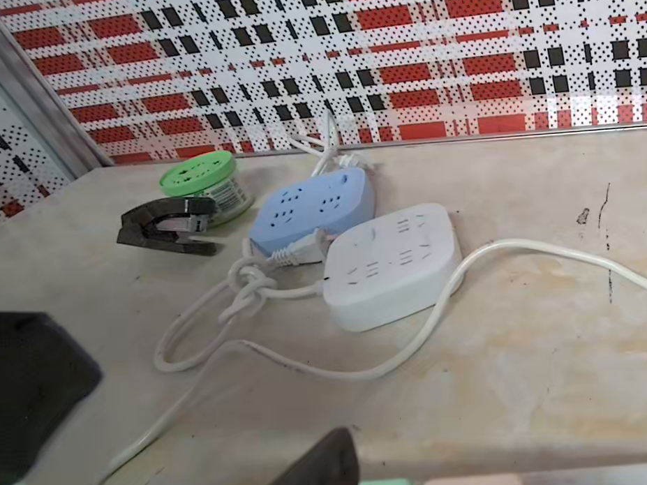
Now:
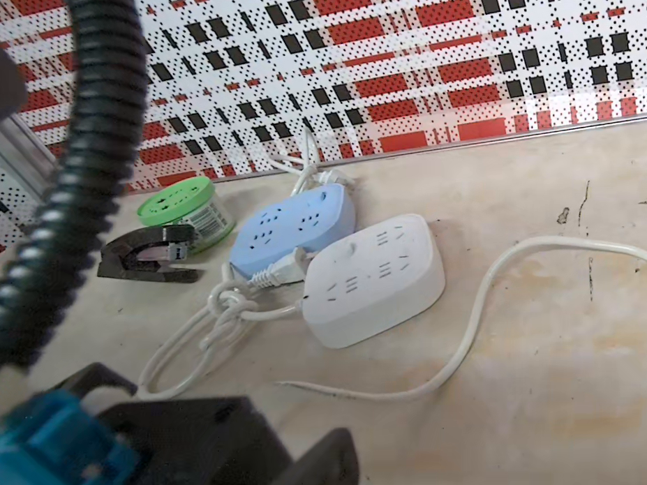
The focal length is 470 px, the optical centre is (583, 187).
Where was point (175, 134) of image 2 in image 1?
[197, 107]
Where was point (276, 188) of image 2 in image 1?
[294, 168]
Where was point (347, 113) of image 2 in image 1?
[369, 98]
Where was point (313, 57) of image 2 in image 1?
[339, 40]
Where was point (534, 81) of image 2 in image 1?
[557, 80]
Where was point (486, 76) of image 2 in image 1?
[509, 71]
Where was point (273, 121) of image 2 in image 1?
[295, 101]
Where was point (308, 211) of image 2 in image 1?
[329, 193]
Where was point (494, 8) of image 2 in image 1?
[523, 5]
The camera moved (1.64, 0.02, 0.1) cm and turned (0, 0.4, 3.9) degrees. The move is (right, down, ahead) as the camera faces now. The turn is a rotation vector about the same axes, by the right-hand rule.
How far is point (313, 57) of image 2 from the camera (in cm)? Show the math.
Match in image 1: (339, 40)
Lens distortion: small, but non-square pixels can throw off triangulation
Depth by eye ≈ 58.6 cm
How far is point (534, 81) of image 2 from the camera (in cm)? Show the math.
Match in image 1: (557, 80)
Lens distortion: small, but non-square pixels can throw off triangulation
Depth by eye ≈ 58.9 cm
